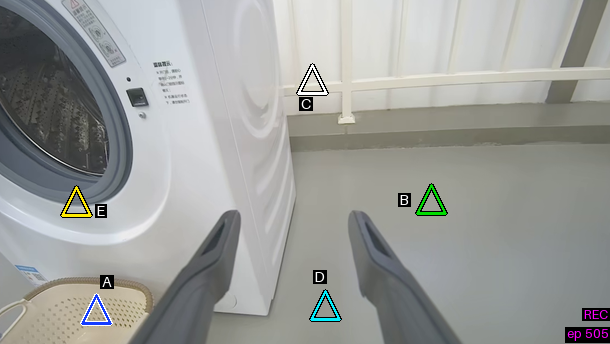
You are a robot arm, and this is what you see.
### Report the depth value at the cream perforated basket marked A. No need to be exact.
0.51 m

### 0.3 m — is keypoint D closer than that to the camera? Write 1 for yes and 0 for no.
0

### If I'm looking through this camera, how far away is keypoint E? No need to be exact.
0.43 m

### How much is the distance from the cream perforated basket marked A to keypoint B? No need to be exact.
0.87 m

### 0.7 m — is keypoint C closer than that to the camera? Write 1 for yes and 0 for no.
0

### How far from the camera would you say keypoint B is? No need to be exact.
0.80 m

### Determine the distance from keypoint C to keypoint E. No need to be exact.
0.86 m

